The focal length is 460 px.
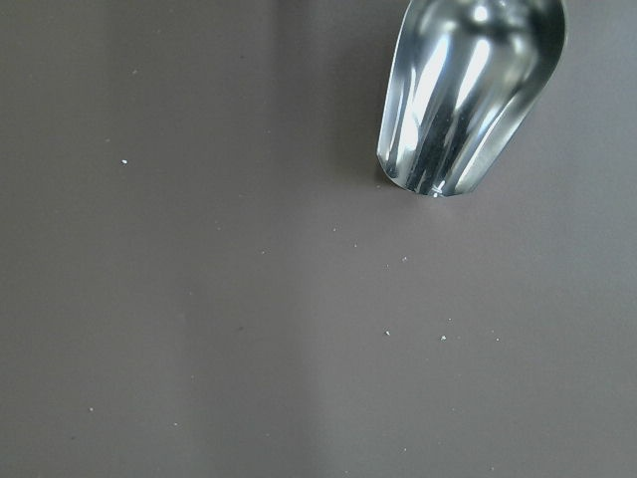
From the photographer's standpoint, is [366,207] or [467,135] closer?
[467,135]

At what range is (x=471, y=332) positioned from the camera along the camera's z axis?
1.068 ft

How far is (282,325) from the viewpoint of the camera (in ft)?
1.09

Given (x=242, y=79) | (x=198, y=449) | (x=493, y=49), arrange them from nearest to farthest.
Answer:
1. (x=493, y=49)
2. (x=242, y=79)
3. (x=198, y=449)

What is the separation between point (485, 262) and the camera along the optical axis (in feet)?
1.06

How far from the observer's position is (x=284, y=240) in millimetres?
328

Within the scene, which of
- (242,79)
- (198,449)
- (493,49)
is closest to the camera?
(493,49)

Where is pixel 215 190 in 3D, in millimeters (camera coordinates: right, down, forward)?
(-74, -33, 328)

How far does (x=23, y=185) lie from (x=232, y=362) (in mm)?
201

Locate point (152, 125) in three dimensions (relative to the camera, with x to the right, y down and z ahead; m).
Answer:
(-0.119, -0.079, 0.328)

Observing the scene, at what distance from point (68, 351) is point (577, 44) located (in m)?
0.42

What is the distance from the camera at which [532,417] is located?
1.075 ft

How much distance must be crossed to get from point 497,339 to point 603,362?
7.6 centimetres

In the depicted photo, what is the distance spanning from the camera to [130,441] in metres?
0.34

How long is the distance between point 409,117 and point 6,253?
1.007 feet

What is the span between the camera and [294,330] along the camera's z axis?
332 mm

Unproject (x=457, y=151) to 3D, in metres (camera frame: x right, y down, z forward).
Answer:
(0.089, -0.055, 0.298)

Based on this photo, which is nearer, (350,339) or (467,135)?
(467,135)

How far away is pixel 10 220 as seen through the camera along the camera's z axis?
13.32 inches

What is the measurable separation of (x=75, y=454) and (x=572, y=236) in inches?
15.65

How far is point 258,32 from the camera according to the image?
1.046 ft

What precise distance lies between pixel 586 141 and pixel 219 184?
255 mm
